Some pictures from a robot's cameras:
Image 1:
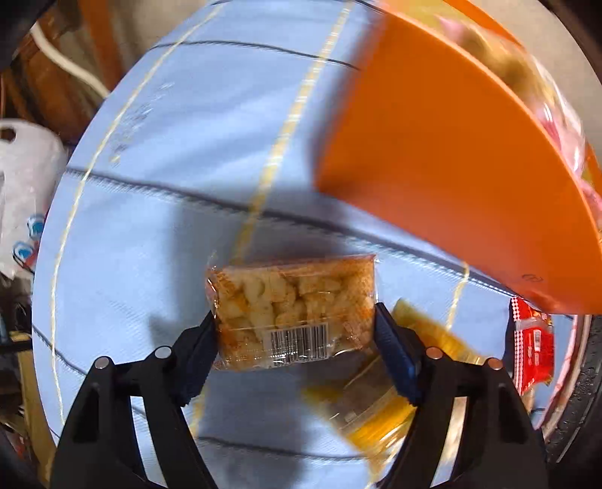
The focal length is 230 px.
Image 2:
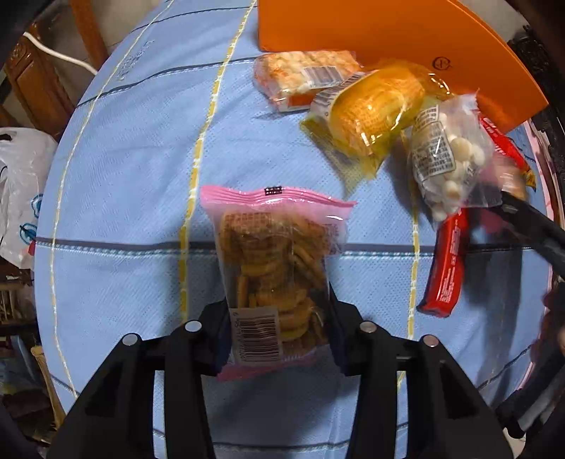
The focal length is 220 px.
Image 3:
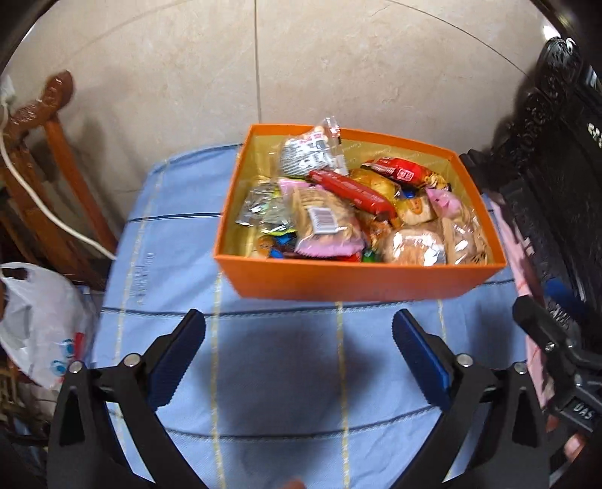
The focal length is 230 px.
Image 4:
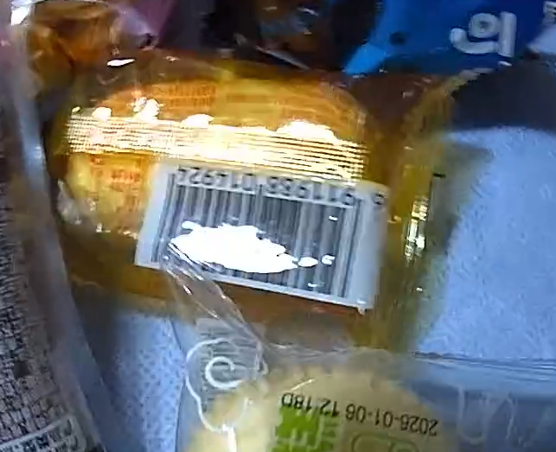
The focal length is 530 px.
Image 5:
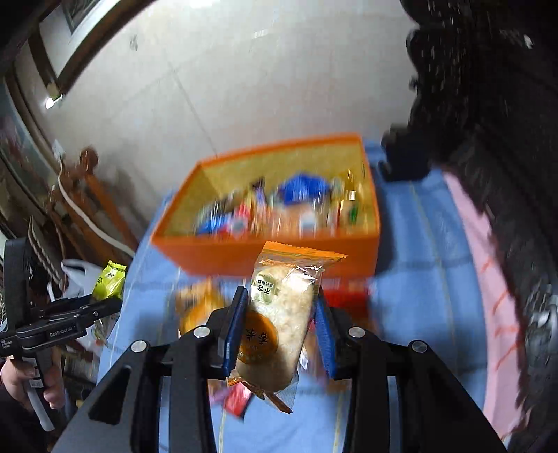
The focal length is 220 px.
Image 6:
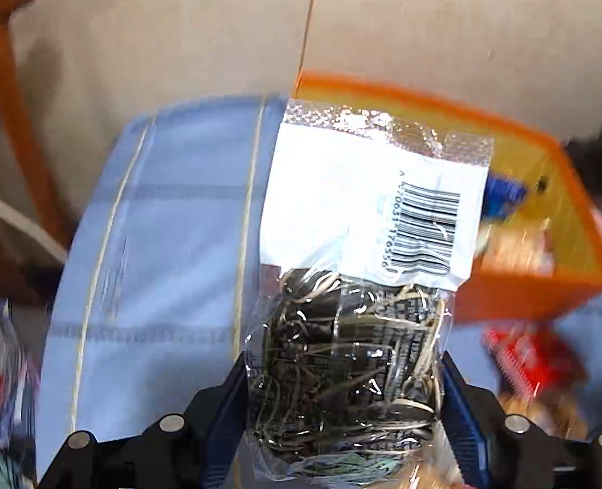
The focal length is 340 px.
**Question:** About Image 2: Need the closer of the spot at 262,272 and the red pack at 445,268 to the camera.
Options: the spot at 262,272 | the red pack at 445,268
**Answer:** the spot at 262,272

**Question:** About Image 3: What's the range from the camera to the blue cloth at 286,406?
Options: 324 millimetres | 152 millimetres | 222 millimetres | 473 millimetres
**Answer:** 222 millimetres

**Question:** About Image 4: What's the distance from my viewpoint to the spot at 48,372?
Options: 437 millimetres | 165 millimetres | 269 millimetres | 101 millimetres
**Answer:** 101 millimetres

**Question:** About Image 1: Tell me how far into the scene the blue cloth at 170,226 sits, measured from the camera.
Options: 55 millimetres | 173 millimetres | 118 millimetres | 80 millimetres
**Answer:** 118 millimetres

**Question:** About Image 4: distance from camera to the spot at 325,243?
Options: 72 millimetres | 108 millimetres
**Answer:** 108 millimetres

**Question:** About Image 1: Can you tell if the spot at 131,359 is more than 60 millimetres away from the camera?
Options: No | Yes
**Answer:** Yes

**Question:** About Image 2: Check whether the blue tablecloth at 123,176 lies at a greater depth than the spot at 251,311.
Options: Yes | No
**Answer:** Yes

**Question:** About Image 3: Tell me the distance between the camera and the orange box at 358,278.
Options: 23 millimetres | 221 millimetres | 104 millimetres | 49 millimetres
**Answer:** 221 millimetres

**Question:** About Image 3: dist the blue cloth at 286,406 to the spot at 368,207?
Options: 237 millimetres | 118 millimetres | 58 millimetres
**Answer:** 237 millimetres

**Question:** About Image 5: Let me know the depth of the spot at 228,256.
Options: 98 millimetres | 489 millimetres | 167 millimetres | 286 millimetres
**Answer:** 286 millimetres

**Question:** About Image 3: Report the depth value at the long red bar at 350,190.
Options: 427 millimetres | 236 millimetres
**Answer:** 236 millimetres

